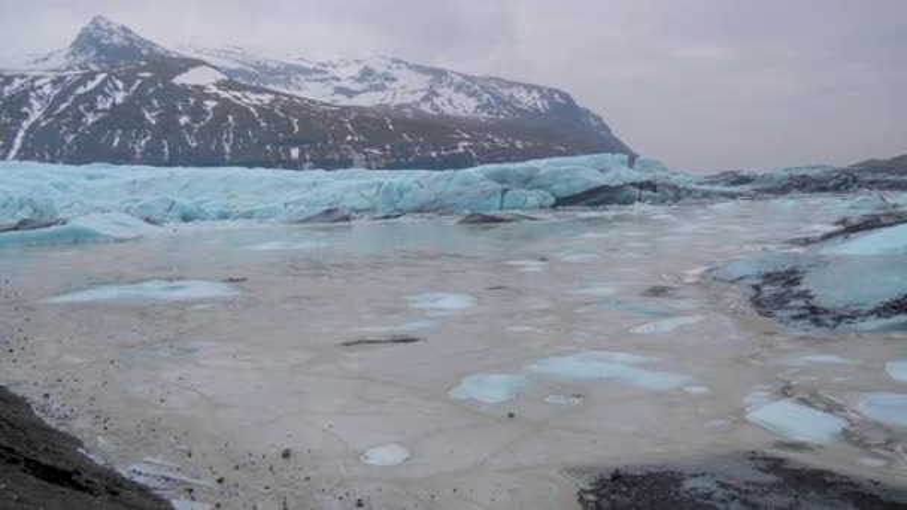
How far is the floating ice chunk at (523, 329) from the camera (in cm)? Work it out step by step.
Edge pixels: (506, 328), (536, 328)
True size ≈ 34.3 cm
Size in pixels = 536 - 506 = 30 px
Focal length ≈ 750 px
Depth = focal length * true size / size in pixels = 750 * 34.3 / 30 = 857.5 cm
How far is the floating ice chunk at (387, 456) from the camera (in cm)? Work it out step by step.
Edge pixels: (360, 457), (409, 453)
True size ≈ 30.7 cm
Size in pixels = sqrt((409 - 360)^2 + (457 - 453)^2) = 49 px
Depth = focal length * true size / size in pixels = 750 * 30.7 / 49 = 469.9 cm
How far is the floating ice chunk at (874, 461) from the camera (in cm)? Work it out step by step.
Edge pixels: (858, 460), (887, 463)
True size ≈ 16.9 cm
Size in pixels = sqrt((887 - 858)^2 + (463 - 460)^2) = 29 px
Depth = focal length * true size / size in pixels = 750 * 16.9 / 29 = 437.1 cm
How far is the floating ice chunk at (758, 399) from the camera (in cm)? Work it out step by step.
Edge pixels: (744, 406), (772, 394)
True size ≈ 22.4 cm
Size in pixels = sqrt((772 - 744)^2 + (406 - 394)^2) = 30 px
Depth = focal length * true size / size in pixels = 750 * 22.4 / 30 = 560.0 cm
